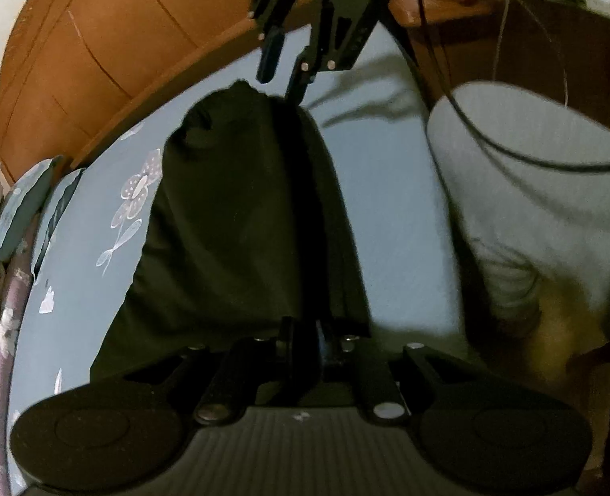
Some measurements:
depth at the surface at (212, 66): 550 millimeters
dist the surface at (386, 275) to the surface at (491, 146): 133 millimeters
farthest of the surface at (238, 248) and the surface at (386, 275): The surface at (238, 248)
depth to the surface at (353, 285): 195 millimeters
far object the surface at (491, 146) vs the surface at (391, 493): The surface at (491, 146)
the surface at (391, 493) to the surface at (238, 248) straight line: 219 millimeters
sensor-to-surface at (112, 296) distance: 335 millimeters
estimated 3D distance, the surface at (353, 285) to the surface at (112, 296): 325 millimeters
